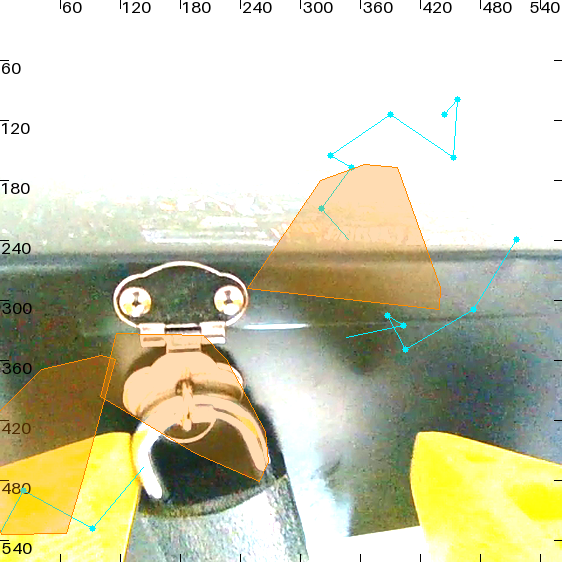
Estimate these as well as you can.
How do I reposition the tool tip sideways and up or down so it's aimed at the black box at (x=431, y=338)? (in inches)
1.3 right; 0.7 up
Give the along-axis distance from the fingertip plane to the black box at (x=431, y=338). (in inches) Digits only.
0.7
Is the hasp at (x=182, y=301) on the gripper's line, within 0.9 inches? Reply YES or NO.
NO
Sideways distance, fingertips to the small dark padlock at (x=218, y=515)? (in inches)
0.4 left
